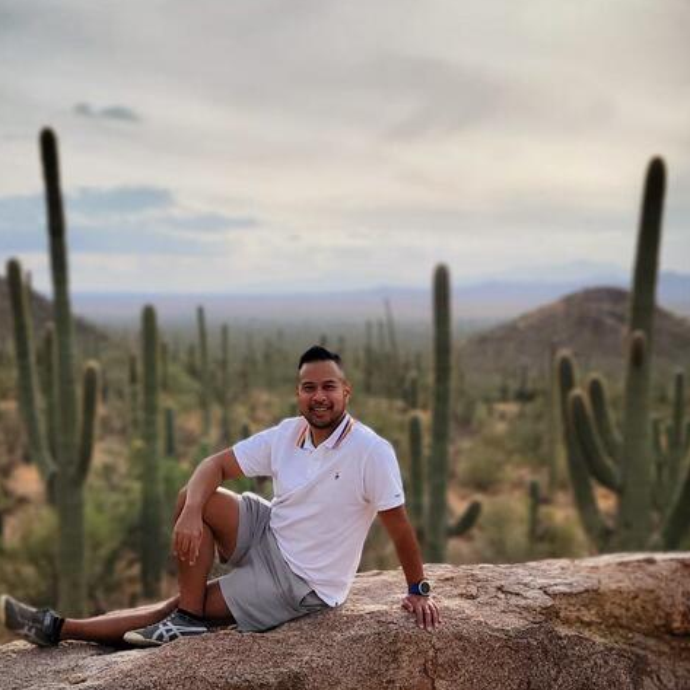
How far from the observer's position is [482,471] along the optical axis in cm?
2525

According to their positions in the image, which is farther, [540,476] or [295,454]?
[540,476]

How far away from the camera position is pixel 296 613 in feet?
13.6

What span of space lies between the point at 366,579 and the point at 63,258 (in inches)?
314

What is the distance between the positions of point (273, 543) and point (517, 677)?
55.6 inches

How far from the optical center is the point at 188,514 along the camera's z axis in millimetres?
3989

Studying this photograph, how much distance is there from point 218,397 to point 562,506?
54.9 feet

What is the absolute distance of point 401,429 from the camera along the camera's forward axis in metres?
23.8

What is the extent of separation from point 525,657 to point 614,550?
25.7ft

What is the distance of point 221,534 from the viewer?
4201 millimetres

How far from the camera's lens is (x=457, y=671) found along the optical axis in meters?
3.87

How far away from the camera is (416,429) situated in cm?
1316

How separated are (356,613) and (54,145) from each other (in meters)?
9.21

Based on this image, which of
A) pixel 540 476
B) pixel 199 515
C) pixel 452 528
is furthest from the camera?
pixel 540 476

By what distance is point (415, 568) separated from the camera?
402 cm

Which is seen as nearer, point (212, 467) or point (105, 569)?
point (212, 467)

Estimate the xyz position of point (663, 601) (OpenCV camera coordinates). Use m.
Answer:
(1.95, 1.58, 4.81)

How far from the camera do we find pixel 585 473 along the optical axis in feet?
39.3

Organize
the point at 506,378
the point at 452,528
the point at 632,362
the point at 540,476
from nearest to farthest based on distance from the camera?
the point at 632,362
the point at 452,528
the point at 540,476
the point at 506,378

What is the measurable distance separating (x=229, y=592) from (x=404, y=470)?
16142 millimetres

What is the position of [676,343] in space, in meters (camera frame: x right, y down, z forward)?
(28.68, -0.13, 67.62)

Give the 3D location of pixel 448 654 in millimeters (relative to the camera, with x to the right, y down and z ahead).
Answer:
(521, 1564, 3912)

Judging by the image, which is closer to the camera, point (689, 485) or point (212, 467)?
point (212, 467)
